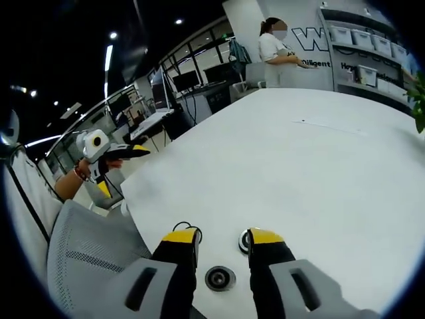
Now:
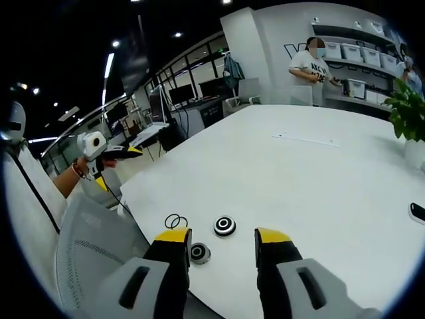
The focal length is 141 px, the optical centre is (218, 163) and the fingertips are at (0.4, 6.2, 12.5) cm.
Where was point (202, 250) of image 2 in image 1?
[226, 277]
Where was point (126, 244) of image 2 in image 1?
[123, 252]
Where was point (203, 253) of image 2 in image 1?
[227, 281]
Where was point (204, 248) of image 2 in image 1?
[228, 275]
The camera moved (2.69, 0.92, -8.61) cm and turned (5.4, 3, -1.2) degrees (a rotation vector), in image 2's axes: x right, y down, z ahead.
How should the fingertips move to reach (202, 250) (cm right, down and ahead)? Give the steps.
Same point in image 1: (226, 277)
Lens distortion: too large to triangulate
Estimated depth ~ 21.5 cm
Right of the camera ~ -2.8 cm
Down from the camera ~ 15.4 cm
From the fingertips = (right, down, depth) - fingertips = (-2.8, 15.4, 21.5) - (0.4, 6.2, 12.5) = (-3.2, 9.2, 9.0) cm
Would closing now pinch that exact spot? no
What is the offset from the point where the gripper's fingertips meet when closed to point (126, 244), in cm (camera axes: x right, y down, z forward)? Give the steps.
Same point in image 1: (123, 252)
Lens distortion: too large to triangulate
Estimated depth ~ 22.8 cm
Right of the camera ~ -20.9 cm
Down from the camera ~ 18.5 cm
From the fingertips = (right, down, depth) - fingertips = (-20.9, 18.5, 22.8) - (0.4, 6.2, 12.5) = (-21.3, 12.3, 10.3) cm
Would closing now pinch that exact spot? no
